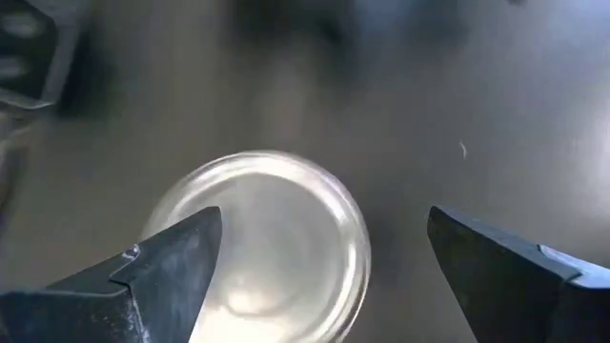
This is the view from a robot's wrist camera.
You're trying to reach the green-sided can at 260,247. Move left or right? Answer in a sentence. The green-sided can at 260,247 lies to the gripper's left.
How much up-down offset separates the green-sided can at 260,247 from the TCP's approach line in the tool frame? Report lengths in cm. Answer in a sentence. In the gripper frame, the vertical correction needed to align with the green-sided can at 260,247 is 2.7 cm down.
How far is the green-sided can at 260,247 beyond where the jaws currently end, along the gripper axis? Report lengths in cm. Answer in a sentence. The along-axis distance from the fingertips to the green-sided can at 260,247 works out to 2.6 cm.
